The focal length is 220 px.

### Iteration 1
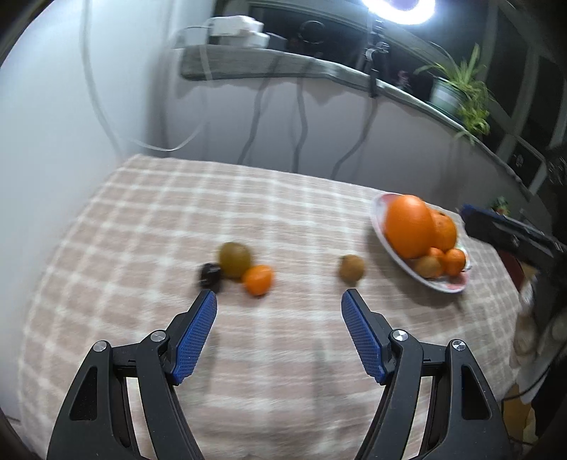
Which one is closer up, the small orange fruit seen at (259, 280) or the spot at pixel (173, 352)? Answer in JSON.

{"result": "spot at pixel (173, 352)"}

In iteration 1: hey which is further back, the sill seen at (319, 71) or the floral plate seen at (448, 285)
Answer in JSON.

{"result": "sill"}

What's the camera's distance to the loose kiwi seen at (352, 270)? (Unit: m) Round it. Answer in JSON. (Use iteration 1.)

{"result_m": 0.20}


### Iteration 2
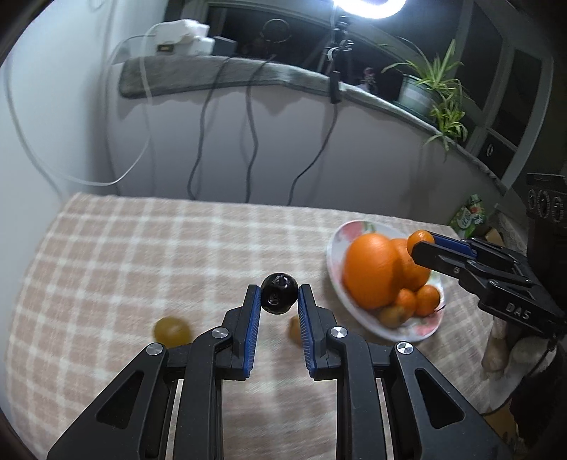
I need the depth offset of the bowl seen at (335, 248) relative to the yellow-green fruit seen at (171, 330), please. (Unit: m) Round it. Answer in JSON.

{"result_m": 0.10}

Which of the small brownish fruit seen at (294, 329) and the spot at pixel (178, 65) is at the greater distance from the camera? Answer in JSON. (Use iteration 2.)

{"result": "spot at pixel (178, 65)"}

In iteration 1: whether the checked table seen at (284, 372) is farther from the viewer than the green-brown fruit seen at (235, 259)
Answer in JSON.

{"result": false}


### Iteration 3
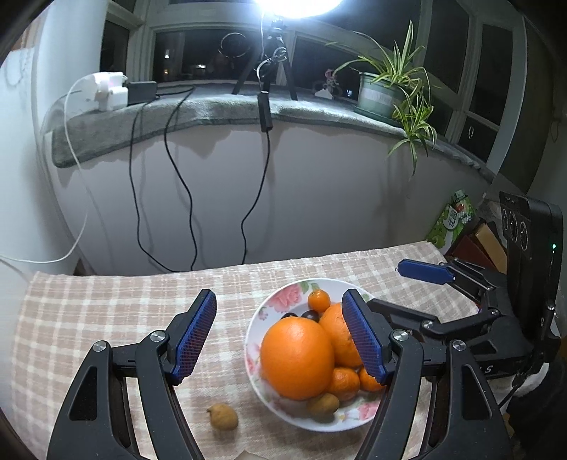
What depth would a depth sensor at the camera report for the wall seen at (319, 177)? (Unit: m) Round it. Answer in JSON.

{"result_m": 0.45}

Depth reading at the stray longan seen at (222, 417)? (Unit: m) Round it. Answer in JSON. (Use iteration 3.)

{"result_m": 0.14}

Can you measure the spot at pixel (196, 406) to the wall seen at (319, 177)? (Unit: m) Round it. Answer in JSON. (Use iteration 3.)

{"result_m": 0.45}

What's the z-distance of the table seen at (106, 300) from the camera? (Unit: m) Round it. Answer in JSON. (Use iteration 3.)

{"result_m": 0.21}

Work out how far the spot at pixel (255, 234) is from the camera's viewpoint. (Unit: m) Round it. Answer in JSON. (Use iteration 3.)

{"result_m": 0.51}

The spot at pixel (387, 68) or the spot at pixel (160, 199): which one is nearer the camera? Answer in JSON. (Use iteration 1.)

{"result": "spot at pixel (160, 199)"}

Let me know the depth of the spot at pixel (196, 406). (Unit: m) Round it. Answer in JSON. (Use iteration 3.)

{"result_m": 0.15}

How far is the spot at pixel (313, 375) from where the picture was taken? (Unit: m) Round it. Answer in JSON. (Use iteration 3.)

{"result_m": 0.14}

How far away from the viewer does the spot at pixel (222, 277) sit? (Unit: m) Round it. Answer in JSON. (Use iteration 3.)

{"result_m": 0.28}

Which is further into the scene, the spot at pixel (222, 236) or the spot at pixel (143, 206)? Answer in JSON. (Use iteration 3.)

{"result": "spot at pixel (222, 236)"}

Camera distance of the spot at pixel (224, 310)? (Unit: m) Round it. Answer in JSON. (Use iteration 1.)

{"result_m": 0.17}

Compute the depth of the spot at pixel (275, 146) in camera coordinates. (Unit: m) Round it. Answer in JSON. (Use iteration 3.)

{"result_m": 0.38}

